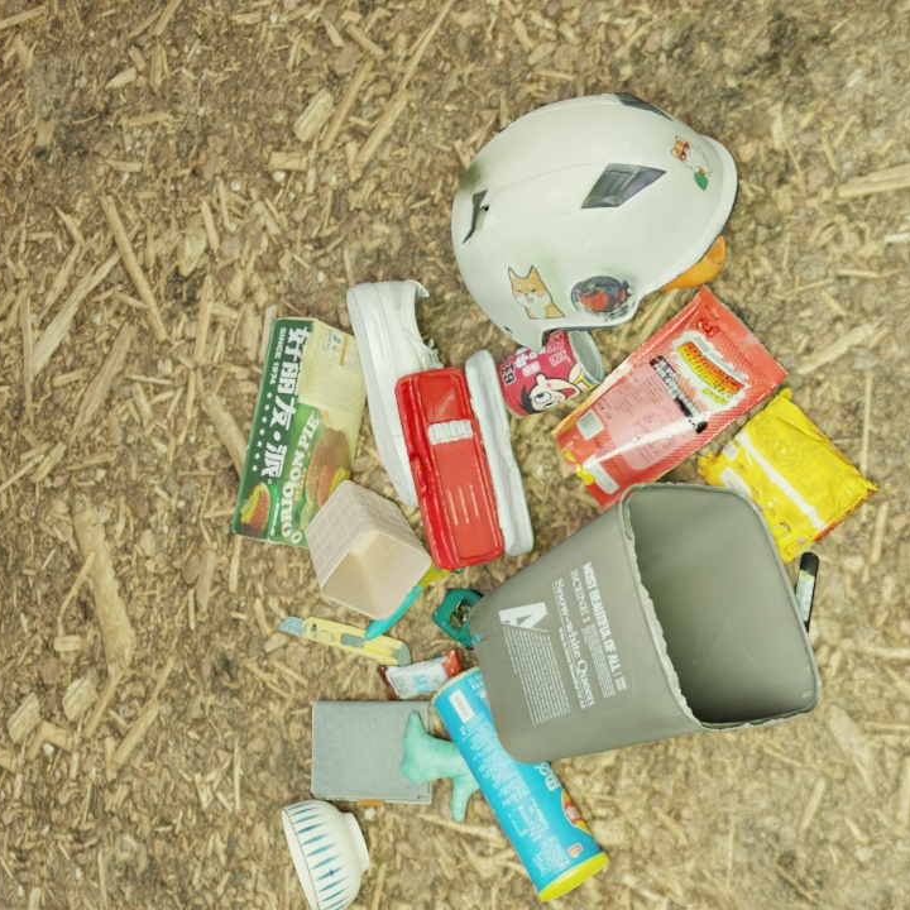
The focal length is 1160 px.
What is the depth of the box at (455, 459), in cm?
112.9
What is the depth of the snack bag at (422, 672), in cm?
117.7
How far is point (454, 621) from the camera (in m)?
1.16
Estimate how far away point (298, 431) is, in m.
1.23
